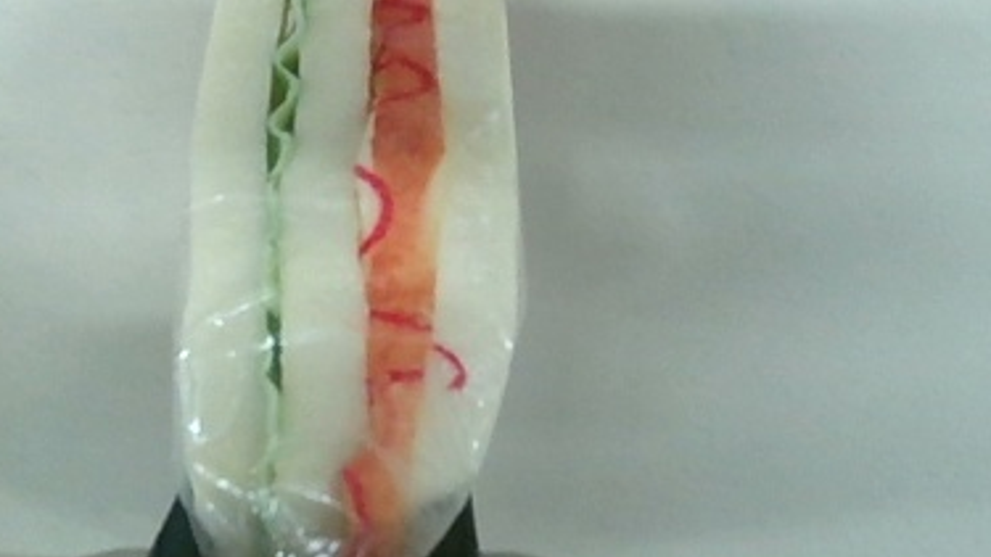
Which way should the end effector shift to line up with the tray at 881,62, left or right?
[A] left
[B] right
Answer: B
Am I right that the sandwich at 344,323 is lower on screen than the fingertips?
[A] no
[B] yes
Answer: A
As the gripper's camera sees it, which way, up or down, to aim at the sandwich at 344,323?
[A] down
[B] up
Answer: B
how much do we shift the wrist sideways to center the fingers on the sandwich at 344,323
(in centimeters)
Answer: 0.4 cm to the right
